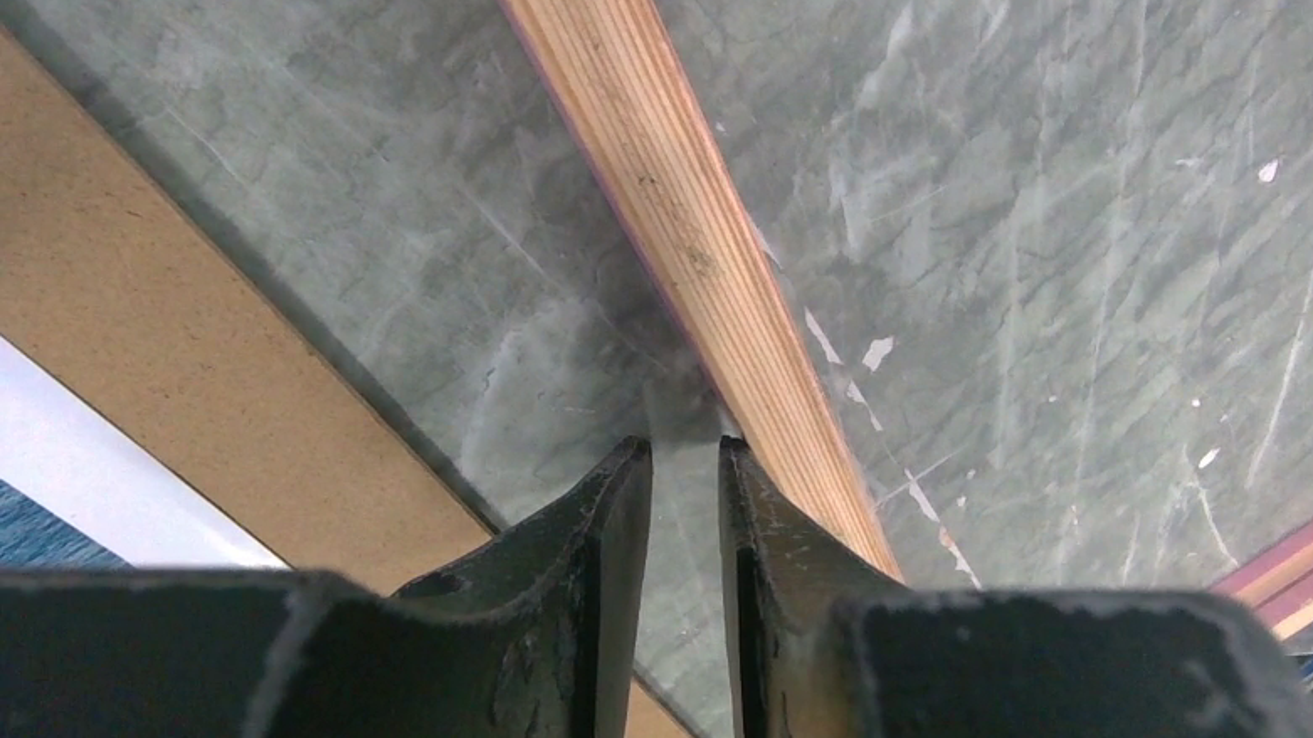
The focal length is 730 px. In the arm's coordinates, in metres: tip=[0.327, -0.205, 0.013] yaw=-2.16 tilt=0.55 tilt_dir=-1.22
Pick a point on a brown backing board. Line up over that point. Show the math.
Brown backing board: at (135, 315)
Spot straight below the gripper: (674, 436)
Gap right in the picture ~ -0.084 m
Gap up in the picture ~ 0.040 m
Picture right, in the arm's axes = (cos(yaw), sin(yaw)) = (cos(-2.16), sin(-2.16)) = (-0.556, -0.831)
Picture up, in the arm's axes = (-sin(yaw), cos(yaw)) = (0.831, -0.556)
Move = gap right * picture right + gap up * picture up = -0.084 * (-0.556, -0.831) + 0.040 * (0.831, -0.556) = (0.080, 0.048) m
Goal = tip + move = (0.327, -0.205) + (0.080, 0.048) = (0.407, -0.157) m
Length of the move = sqrt(0.080**2 + 0.048**2) = 0.093 m
Lined up to begin with (within 0.02 m)? 0.093 >= 0.02, so no
